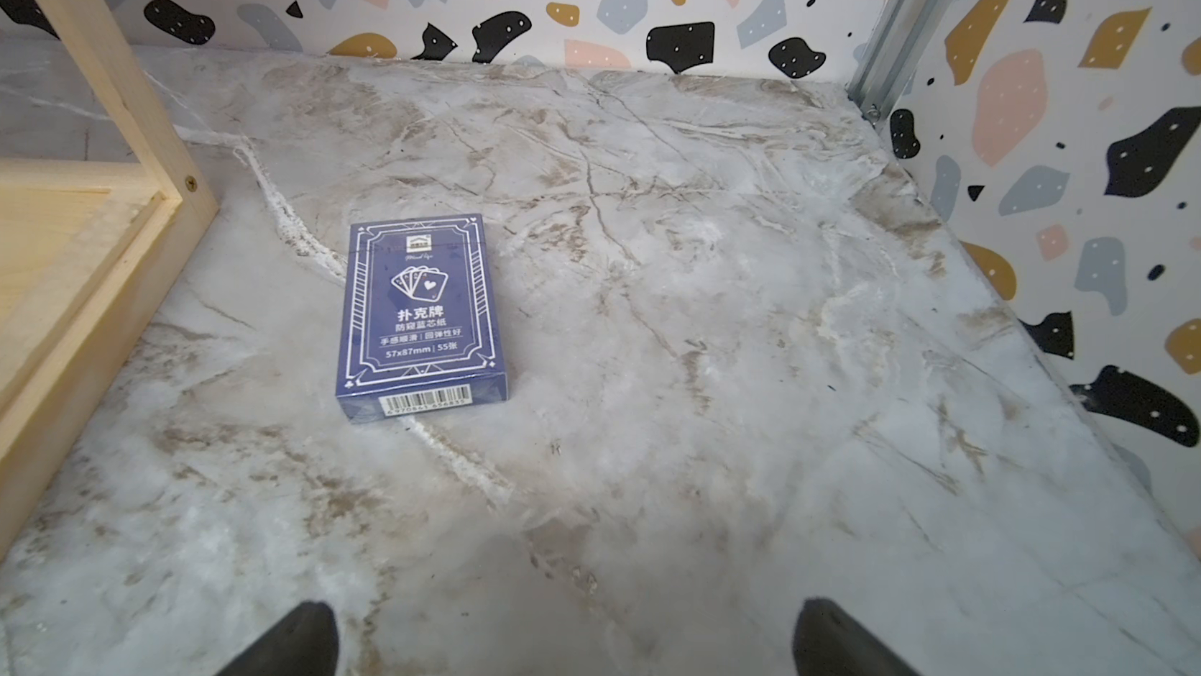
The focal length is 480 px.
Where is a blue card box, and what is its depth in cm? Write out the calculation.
Location: (422, 316)
Edges: (344, 325), (491, 303)
Size in pixels = √((491 − 344)² + (325 − 303)²) = 149 px
Real size ≈ 5.6 cm
Distance = focal length × real size ÷ size in pixels = 480 × 5.6 ÷ 149 = 18.0 cm
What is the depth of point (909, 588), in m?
0.159
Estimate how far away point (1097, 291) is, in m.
0.257
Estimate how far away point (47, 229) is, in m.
0.203
